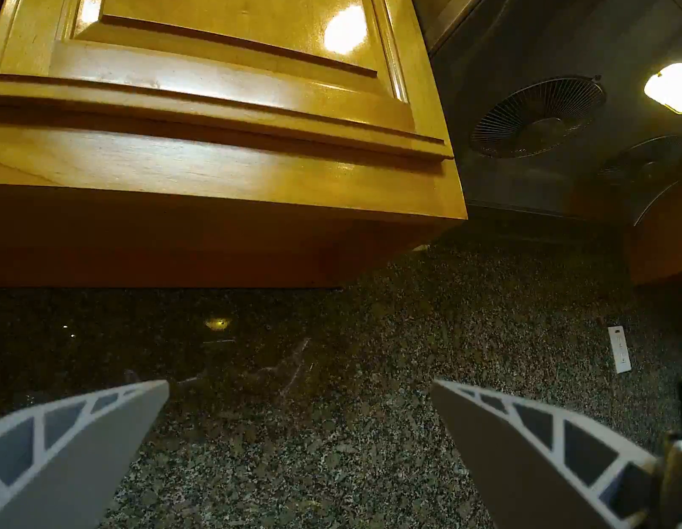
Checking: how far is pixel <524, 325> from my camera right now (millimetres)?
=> about 836 mm
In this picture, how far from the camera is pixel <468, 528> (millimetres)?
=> about 643 mm
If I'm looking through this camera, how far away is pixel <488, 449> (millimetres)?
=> about 87 mm
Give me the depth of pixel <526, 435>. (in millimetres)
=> about 76 mm
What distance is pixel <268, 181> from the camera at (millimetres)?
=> about 332 mm
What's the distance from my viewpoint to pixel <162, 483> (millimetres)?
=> about 461 mm
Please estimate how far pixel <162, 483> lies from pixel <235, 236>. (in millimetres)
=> about 323 mm
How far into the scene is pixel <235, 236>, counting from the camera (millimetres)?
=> about 416 mm
